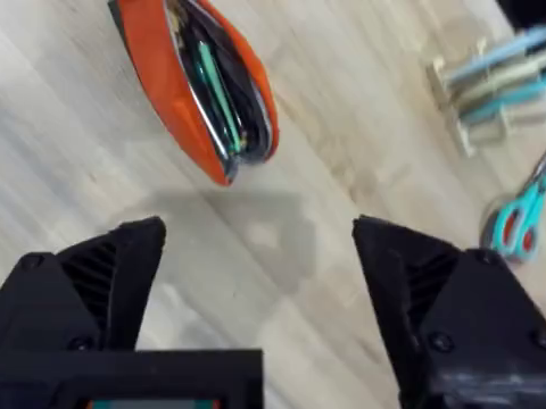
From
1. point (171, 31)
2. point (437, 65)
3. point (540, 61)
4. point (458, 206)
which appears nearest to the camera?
point (171, 31)

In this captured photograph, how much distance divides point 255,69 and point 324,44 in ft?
0.50

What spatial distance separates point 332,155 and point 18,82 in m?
0.34

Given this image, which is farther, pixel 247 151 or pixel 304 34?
pixel 304 34

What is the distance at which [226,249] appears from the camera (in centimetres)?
47.4

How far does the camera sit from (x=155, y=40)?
37.4 cm

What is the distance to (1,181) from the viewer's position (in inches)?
16.07

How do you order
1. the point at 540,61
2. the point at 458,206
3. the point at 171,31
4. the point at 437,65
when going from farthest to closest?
1. the point at 458,206
2. the point at 437,65
3. the point at 540,61
4. the point at 171,31

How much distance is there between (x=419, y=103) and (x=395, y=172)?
91mm

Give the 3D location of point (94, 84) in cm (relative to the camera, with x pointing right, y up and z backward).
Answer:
(-18.5, 12.5, -42.4)

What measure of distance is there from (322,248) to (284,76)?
0.21 metres

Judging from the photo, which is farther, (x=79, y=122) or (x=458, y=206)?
(x=458, y=206)

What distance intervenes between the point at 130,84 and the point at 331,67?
23.0 cm

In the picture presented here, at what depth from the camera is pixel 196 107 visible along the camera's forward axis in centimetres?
38.6

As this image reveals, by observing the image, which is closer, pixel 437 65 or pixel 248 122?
pixel 248 122

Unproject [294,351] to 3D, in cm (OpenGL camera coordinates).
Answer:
(2.5, -17.7, -50.3)

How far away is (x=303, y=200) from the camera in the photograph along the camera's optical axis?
49.3 cm

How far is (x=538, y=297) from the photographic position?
1.943 ft

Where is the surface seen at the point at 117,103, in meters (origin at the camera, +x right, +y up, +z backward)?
(-0.164, 0.106, -0.431)

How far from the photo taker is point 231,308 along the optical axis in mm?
480

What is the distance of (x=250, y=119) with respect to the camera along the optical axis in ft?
1.43

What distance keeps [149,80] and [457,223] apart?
0.42 meters

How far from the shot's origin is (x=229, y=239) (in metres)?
0.47
